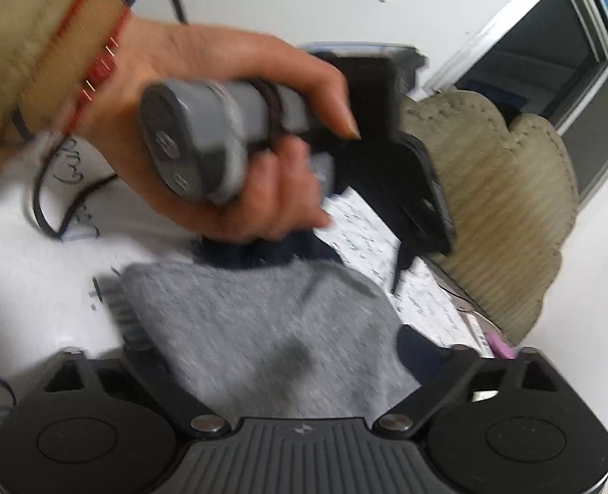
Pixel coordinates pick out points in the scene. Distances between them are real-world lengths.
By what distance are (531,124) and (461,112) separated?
0.34 meters

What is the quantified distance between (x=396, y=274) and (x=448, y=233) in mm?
58

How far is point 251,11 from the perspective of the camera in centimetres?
65.4

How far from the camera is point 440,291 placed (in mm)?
596

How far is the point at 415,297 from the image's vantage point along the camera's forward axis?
0.46 m

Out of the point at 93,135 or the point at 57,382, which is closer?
the point at 57,382

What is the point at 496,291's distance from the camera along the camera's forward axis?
1347mm

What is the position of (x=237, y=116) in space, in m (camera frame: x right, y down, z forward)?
(-0.023, -0.046, 0.106)

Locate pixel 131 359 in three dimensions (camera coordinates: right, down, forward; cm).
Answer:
(-5.0, 3.2, 7.9)

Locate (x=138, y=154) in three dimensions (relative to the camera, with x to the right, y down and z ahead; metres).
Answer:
(-0.067, -0.038, 0.114)

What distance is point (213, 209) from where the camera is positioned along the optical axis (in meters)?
0.13

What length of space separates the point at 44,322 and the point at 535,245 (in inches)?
64.02

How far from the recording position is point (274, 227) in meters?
0.14

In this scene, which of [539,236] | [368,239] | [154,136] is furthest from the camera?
[539,236]

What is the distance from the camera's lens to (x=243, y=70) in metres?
0.12

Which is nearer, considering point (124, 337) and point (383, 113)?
point (124, 337)

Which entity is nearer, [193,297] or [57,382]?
[57,382]

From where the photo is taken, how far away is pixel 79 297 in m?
0.10

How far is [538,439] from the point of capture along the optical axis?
0.134 feet

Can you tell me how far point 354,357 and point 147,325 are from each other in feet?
0.43

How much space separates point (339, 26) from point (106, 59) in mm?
828

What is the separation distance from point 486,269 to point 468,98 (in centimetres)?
75.8

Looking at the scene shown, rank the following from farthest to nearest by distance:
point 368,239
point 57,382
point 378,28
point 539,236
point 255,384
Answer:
point 539,236 > point 378,28 > point 368,239 > point 255,384 > point 57,382
